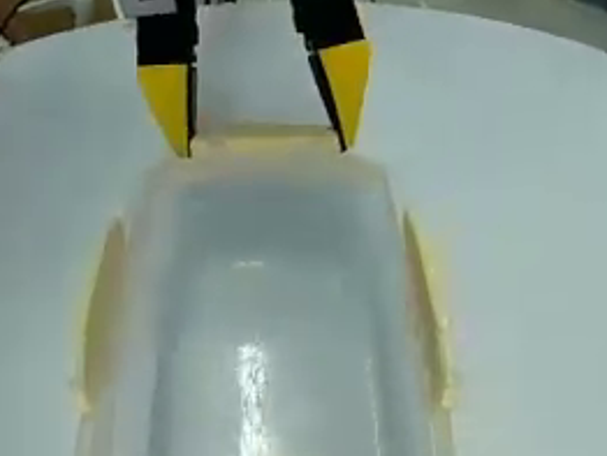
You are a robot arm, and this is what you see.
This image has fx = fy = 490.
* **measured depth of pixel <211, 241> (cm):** 26.1
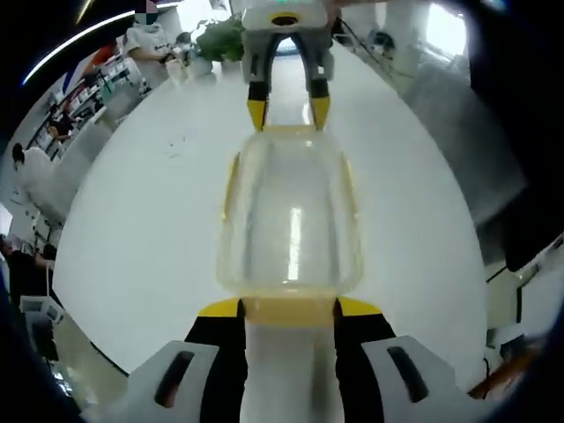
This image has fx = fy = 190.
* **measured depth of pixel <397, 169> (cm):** 27.7
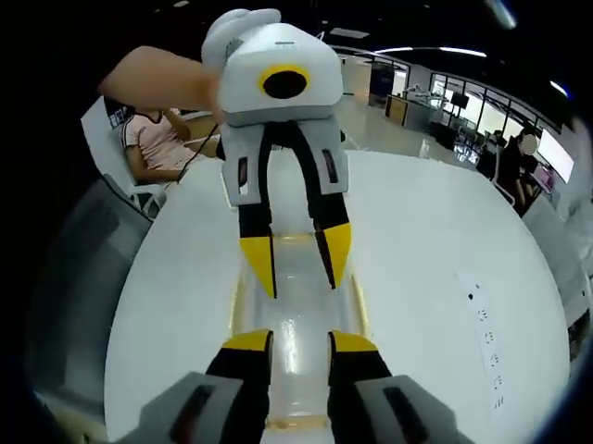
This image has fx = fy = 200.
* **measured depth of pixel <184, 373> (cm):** 15.9
